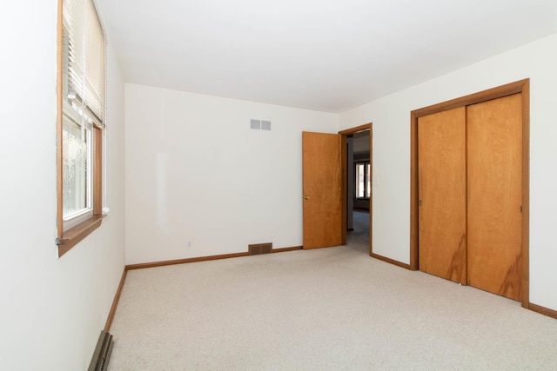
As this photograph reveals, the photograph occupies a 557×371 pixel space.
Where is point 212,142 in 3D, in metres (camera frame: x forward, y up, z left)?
(4.20, 0.67, 1.03)

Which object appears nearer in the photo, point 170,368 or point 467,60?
point 170,368

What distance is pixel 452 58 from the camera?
2908mm

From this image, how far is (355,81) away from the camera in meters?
3.57

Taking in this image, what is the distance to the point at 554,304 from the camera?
94.7 inches

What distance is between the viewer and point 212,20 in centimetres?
222

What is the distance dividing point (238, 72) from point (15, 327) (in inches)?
122

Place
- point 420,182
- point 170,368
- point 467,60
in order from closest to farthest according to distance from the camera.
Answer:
1. point 170,368
2. point 467,60
3. point 420,182

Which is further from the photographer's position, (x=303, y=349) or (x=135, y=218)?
(x=135, y=218)

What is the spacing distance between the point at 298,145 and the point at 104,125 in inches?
129

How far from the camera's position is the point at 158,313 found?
2.50 metres

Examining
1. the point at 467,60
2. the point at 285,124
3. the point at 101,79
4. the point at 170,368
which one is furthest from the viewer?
the point at 285,124

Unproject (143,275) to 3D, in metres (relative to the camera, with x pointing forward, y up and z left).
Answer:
(3.48, -1.18, 1.76)

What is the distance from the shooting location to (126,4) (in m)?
2.03

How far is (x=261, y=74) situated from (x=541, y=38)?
2.80 m

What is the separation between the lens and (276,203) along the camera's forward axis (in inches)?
186

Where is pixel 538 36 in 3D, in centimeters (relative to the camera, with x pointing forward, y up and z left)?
(246, 138, -240)

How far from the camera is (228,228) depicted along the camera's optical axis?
14.1 ft

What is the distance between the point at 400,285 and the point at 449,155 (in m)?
1.73

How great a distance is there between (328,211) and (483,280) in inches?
99.3

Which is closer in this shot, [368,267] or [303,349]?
[303,349]

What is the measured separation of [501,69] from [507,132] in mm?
656

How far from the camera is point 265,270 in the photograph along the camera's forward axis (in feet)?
12.3
